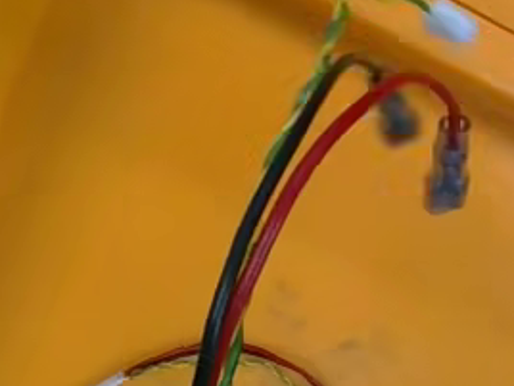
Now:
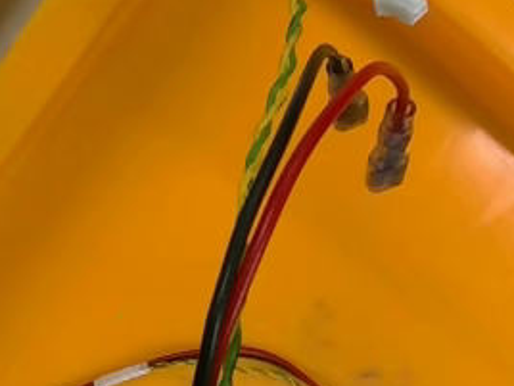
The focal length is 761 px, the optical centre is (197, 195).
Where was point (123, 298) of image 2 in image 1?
[88, 314]
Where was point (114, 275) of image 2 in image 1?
[74, 294]
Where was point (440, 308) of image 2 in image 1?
[402, 269]
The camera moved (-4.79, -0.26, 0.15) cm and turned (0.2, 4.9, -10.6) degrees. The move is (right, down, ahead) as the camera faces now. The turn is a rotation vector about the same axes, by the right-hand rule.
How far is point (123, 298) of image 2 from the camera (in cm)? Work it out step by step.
Match in image 1: (88, 314)
Lens distortion: small
With the camera's turn undone = (88, 314) rotated by (-0.2, -4.9, 10.6) degrees = (0, 290)
Parallax in x = 0 - 123 = -123 px
Pixels from centre = 0 - 197 = -197 px
Depth = (focal length × move right - pixels from centre × move ahead) / parallax = (761 × (-4.79) - (-197) × 0.15) / (-123) = (-3645.19 - (-29.55)) / (-123) = -3615.64 / (-123) = 29.4 cm
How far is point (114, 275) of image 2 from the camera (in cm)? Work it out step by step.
Match in image 1: (74, 294)
Lens distortion: small
With the camera's turn undone = (74, 294) rotated by (-0.2, -4.9, 10.6) degrees = (-10, 268)
Parallax in x = -10 - 114 = -124 px
Pixels from centre = -10 - 197 = -207 px
Depth = (focal length × move right - pixels from centre × move ahead) / parallax = (761 × (-4.79) - (-207) × 0.15) / (-124) = (-3645.19 - (-31.05)) / (-124) = -3614.14 / (-124) = 29.1 cm
